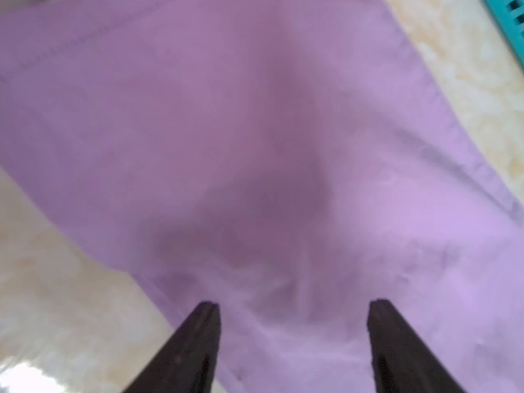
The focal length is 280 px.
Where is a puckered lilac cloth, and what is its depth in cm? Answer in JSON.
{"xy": [213, 110], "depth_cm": 12.9}
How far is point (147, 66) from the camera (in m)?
0.122
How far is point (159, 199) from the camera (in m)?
0.117
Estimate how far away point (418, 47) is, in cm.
18.1
